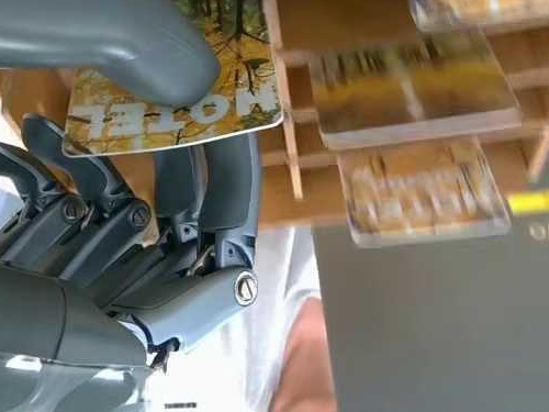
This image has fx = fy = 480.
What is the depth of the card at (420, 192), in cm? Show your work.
Actual span ≈ 4.8 cm
Endpoints: (346, 200), (495, 185)
Span in pixels = √((495 - 346)² + (200 - 185)²) = 150 px
Distance = focal length · actual span / span in pixels = 480 · 4.8 / 150 = 15.4 cm
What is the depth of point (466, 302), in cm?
30.5
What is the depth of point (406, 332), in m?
0.303
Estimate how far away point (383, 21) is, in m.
0.141
